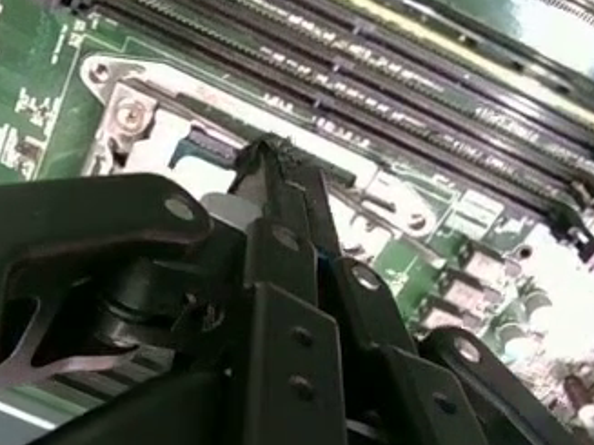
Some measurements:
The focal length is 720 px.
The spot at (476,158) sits 8 inches from the camera.
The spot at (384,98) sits 7 inches from the camera.
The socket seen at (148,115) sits 7 inches from the camera.
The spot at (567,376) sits 9 inches from the camera.
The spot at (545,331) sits 9 inches from the camera.
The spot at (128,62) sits 7 inches from the camera.
